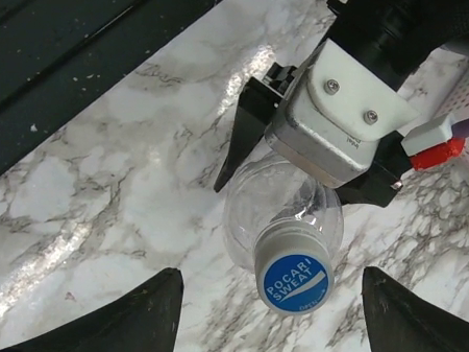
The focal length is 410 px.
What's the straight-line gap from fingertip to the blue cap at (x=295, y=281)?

9 mm.

